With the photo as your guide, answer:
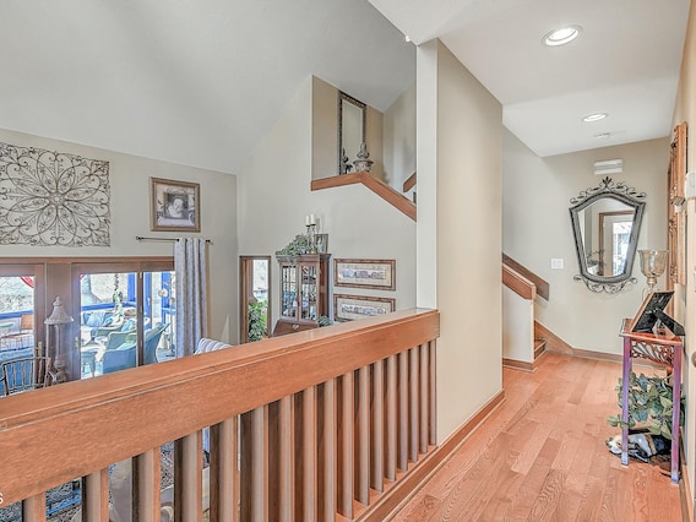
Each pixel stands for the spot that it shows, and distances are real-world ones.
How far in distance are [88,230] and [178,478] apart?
14.1 feet

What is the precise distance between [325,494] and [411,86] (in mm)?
5832

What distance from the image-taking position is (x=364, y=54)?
4.99 m

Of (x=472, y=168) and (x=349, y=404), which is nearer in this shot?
(x=349, y=404)

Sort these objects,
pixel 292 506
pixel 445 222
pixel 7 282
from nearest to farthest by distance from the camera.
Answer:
pixel 292 506, pixel 445 222, pixel 7 282

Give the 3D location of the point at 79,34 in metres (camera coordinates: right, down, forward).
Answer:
(-2.47, -2.08, 3.42)

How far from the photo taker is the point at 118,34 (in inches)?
141

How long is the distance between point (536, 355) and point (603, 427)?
5.93ft

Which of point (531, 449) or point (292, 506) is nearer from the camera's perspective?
point (292, 506)

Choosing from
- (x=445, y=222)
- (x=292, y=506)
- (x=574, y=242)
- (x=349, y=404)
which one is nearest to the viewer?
(x=292, y=506)

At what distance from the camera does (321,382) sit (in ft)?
4.72

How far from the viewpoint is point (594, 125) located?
363cm

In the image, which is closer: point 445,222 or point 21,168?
point 445,222

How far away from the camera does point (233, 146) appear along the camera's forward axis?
538cm

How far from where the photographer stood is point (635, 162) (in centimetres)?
427

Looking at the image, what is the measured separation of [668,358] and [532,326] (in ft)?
5.72

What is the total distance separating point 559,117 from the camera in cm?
340

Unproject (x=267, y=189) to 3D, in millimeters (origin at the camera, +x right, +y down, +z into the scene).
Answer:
(-1146, -1018, 5405)

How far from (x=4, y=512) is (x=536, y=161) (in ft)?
19.8

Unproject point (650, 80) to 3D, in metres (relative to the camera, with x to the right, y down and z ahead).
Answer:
(2.04, -1.22, 2.68)

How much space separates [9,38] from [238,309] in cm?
394

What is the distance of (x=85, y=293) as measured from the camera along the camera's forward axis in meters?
4.39

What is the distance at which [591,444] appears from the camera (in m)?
2.46
